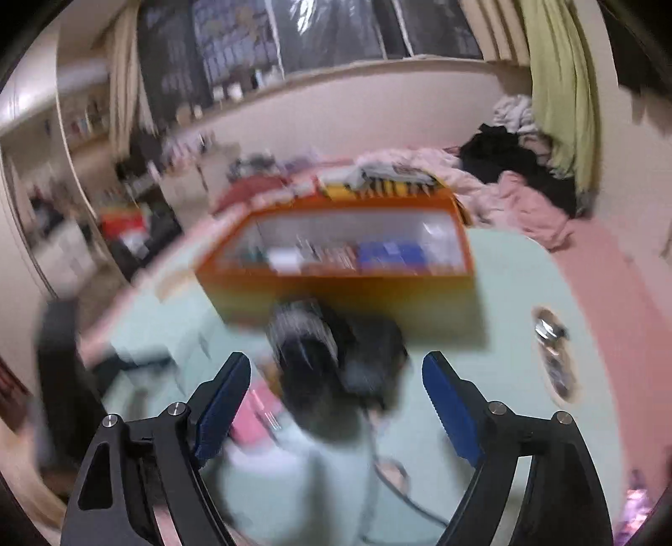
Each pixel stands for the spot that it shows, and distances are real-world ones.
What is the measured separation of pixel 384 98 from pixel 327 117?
0.35 metres

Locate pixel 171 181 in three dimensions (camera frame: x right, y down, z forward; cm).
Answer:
(-100.9, -64.2, 125.6)

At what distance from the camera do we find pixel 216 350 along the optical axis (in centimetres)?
22.2

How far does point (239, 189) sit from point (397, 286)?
1.04 metres

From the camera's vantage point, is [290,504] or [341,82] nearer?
[290,504]

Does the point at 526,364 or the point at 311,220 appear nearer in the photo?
the point at 526,364

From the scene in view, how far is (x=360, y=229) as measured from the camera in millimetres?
295

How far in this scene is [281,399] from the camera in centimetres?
17.3

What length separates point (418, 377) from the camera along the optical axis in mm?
171

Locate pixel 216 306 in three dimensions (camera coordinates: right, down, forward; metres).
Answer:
(-0.124, 0.022, 0.249)

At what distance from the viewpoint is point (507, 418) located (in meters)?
0.06

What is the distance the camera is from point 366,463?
0.13 metres

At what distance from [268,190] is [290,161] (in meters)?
0.48

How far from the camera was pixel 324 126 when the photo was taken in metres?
1.29

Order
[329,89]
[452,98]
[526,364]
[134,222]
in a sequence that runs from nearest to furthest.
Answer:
1. [526,364]
2. [452,98]
3. [329,89]
4. [134,222]

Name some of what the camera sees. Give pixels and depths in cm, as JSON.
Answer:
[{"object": "orange box", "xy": [336, 290], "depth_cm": 18.7}, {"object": "black doll", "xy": [311, 336], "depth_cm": 13.6}]

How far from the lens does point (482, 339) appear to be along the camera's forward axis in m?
0.18

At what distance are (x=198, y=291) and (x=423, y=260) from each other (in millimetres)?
270
